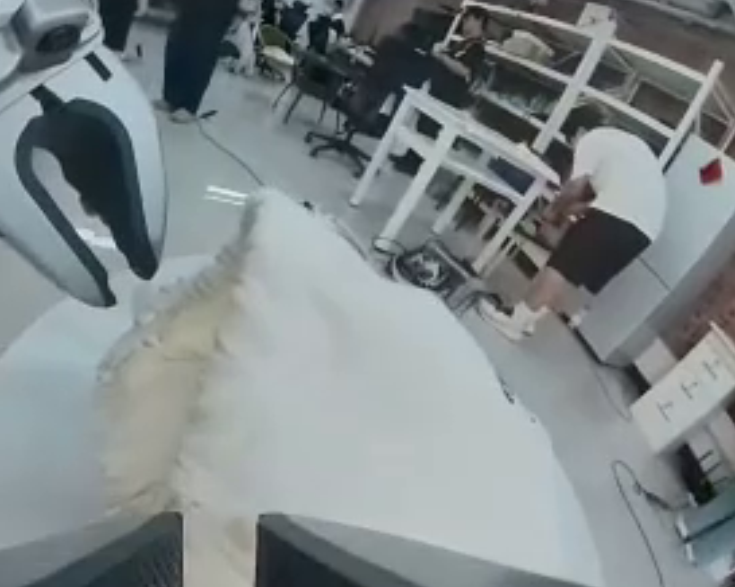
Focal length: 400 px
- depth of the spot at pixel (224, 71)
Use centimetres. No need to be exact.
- 433cm
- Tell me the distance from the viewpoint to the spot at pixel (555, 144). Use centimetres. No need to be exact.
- 351cm
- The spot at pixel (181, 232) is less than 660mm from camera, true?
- no
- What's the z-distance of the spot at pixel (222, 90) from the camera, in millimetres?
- 3546mm
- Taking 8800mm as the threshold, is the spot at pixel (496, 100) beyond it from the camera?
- no
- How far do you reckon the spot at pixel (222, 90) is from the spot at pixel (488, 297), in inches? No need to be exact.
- 120in
